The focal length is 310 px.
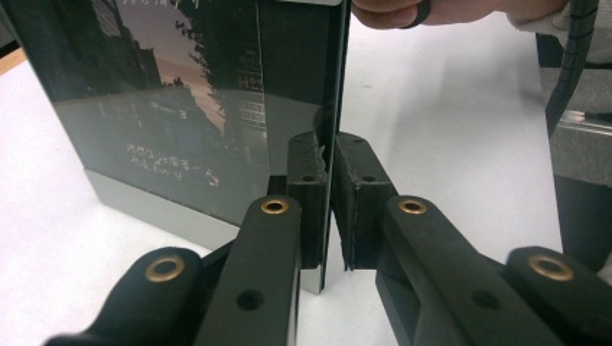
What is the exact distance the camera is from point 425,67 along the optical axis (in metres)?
0.275

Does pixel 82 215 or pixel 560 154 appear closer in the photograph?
pixel 82 215

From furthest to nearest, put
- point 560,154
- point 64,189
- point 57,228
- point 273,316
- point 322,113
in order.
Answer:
point 560,154 > point 64,189 > point 57,228 > point 322,113 > point 273,316

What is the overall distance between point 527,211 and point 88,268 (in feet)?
0.824

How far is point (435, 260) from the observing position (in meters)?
0.055

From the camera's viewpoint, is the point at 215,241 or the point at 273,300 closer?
the point at 273,300

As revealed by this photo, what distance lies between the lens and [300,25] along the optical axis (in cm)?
8.3

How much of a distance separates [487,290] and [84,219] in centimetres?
22.8

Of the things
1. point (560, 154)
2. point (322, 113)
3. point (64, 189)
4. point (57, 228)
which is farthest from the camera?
point (560, 154)

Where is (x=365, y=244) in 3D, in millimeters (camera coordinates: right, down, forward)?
(16, 18, 81)

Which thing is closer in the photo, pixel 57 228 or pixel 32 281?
pixel 32 281

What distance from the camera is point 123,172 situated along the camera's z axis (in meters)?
0.168

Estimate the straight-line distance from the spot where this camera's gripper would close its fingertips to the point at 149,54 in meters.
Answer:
0.073

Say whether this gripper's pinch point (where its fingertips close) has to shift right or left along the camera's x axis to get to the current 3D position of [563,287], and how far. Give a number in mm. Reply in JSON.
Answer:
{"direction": "right", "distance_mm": 39}

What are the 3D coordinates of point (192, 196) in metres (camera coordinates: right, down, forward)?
(-0.057, 0.012, 0.158)

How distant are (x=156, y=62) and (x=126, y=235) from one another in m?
0.121

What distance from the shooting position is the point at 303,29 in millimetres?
84

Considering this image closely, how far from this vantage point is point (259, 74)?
0.315ft

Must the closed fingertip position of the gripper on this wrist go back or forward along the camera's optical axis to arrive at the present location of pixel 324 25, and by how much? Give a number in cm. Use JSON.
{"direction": "back", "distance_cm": 2.5}

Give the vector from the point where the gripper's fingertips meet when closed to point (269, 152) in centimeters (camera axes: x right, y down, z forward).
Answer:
(-1.8, -0.3, 0.6)

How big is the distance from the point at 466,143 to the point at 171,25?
0.628ft

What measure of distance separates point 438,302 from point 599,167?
950 millimetres

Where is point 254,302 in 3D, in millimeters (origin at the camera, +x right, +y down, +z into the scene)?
(-9, 22, 54)

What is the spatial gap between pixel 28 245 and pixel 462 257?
24.2cm

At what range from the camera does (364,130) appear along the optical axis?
23.0 cm

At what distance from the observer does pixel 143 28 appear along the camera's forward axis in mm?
107

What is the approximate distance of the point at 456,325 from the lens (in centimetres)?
4.5
